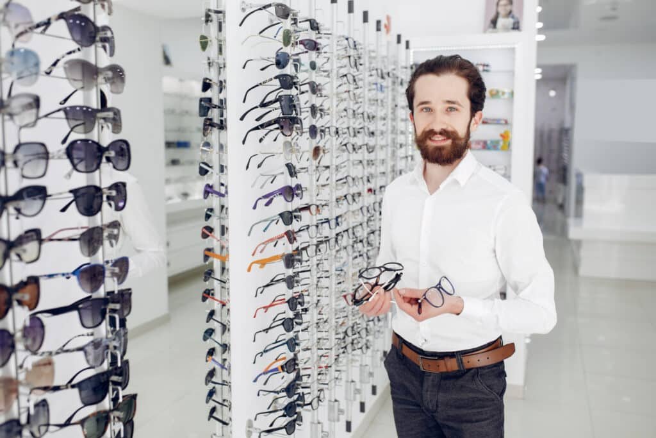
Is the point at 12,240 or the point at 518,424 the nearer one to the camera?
the point at 12,240

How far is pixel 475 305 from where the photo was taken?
64.2 inches

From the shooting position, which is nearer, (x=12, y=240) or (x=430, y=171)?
(x=12, y=240)

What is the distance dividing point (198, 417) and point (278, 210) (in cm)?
86

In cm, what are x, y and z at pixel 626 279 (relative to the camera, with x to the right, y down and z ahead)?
(416, 85, 772)

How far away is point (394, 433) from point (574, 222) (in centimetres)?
575

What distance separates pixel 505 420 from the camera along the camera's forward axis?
379 cm

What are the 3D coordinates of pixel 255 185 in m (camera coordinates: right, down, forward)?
(-0.27, -0.13, 2.06)

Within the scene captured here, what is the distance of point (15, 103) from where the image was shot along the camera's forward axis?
1064 mm

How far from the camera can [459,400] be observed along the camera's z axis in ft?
5.79

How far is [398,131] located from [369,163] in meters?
0.77

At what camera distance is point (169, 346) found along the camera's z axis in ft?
6.37

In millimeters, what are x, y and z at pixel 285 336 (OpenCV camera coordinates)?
(-179, 496, 2336)

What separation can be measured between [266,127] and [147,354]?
882 mm

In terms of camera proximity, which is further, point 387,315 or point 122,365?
point 387,315

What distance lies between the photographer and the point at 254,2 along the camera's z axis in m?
2.01

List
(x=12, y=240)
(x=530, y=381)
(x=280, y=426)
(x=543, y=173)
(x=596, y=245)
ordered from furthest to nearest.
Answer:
1. (x=543, y=173)
2. (x=596, y=245)
3. (x=530, y=381)
4. (x=280, y=426)
5. (x=12, y=240)

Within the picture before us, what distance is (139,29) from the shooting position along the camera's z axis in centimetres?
172

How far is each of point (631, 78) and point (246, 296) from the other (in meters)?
7.04

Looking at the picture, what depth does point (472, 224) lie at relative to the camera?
1.75 metres

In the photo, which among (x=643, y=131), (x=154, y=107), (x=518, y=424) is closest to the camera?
(x=154, y=107)

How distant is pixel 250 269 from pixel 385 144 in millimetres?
1879

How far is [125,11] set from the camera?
65.4 inches
